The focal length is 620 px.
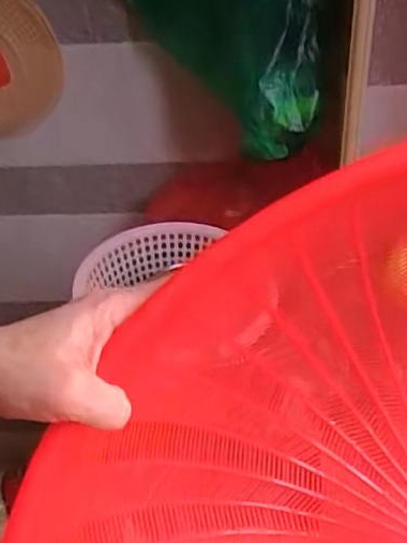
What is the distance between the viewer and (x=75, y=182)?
1.14m

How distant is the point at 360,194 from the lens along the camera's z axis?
297 mm

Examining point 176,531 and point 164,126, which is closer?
point 176,531

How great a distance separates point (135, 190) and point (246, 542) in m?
0.77

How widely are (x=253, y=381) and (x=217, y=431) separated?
1.83 inches

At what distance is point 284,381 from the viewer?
0.45 metres

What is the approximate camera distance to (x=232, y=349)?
15.09 inches

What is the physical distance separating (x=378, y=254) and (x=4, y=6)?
2.544 feet

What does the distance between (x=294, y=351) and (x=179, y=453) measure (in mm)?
108

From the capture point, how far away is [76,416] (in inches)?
10.83

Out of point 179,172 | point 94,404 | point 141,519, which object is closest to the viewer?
point 94,404

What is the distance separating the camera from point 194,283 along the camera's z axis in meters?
0.30

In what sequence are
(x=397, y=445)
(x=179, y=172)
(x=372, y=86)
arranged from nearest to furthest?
(x=397, y=445) < (x=372, y=86) < (x=179, y=172)

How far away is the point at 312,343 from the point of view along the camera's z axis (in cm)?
42.6

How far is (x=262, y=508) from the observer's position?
47.6 cm

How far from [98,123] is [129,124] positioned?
71 millimetres

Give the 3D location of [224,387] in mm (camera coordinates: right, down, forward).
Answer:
(14, 79, 412)

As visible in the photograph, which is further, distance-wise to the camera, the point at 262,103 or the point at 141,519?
the point at 262,103

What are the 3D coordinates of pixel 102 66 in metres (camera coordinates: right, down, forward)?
(-0.173, -0.348, 1.097)

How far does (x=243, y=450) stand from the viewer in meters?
0.46

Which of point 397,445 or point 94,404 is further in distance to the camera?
point 397,445

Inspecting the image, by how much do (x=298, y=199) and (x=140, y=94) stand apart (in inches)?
35.68

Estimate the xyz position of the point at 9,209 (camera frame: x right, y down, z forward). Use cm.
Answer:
(-36.4, -11.4, 117.7)
